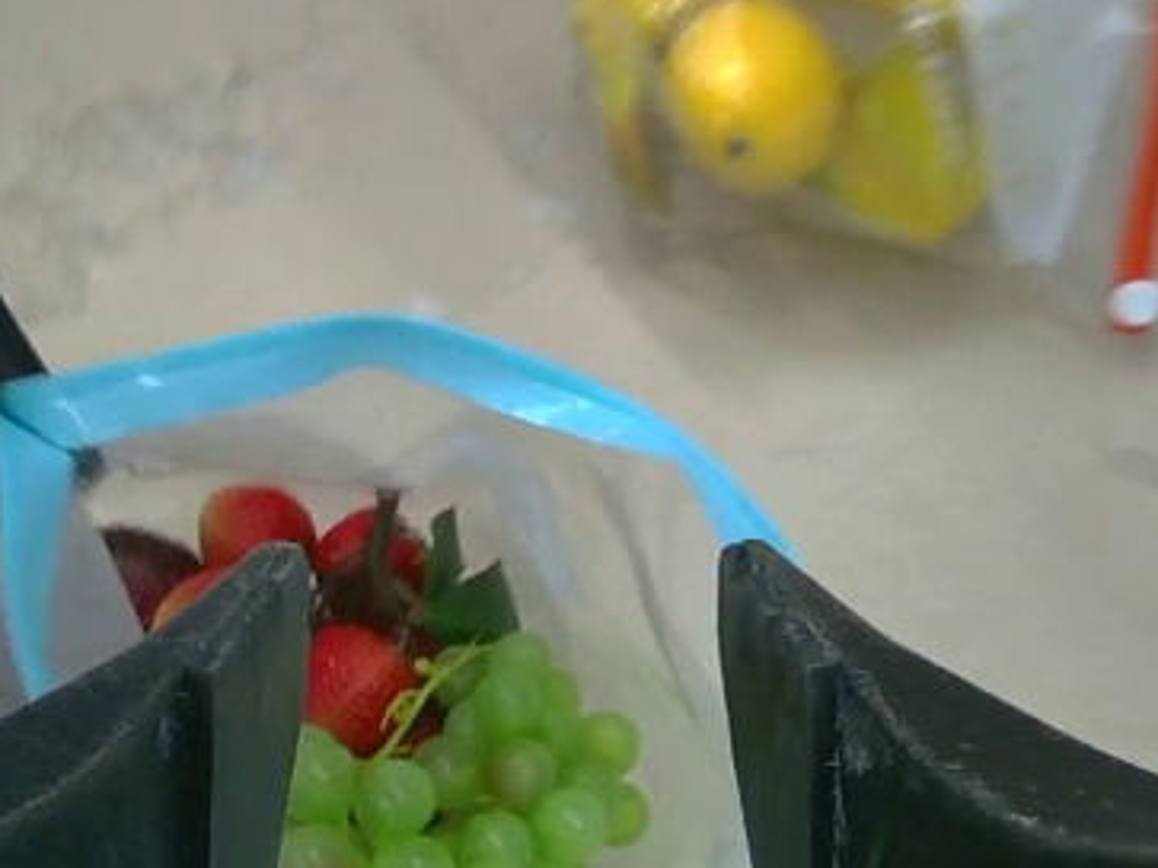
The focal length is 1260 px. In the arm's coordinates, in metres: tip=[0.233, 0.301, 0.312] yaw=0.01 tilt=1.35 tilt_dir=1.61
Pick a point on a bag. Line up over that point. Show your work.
Bag: at (170, 435)
Spot straight below the gripper: (645, 862)
Gap right in the image ~ -0.067 m
Gap up in the image ~ 0.042 m
Image right, in the arm's axes = (cos(yaw), sin(yaw)) = (cos(0.01), sin(0.01)) = (1.000, 0.010)
Image up, in the arm's axes = (-sin(yaw), cos(yaw)) = (-0.010, 1.000)
Move = gap right * image right + gap up * image up = -0.067 * (1.000, 0.010) + 0.042 * (-0.010, 1.000) = (-0.067, 0.041) m
New position = tip + move = (0.233, 0.301) + (-0.067, 0.041) = (0.166, 0.342) m
Length of the move = sqrt((-0.067)**2 + 0.041**2) = 0.079 m
Lined up before moving (within 0.02 m)? 0.079 >= 0.02, so no
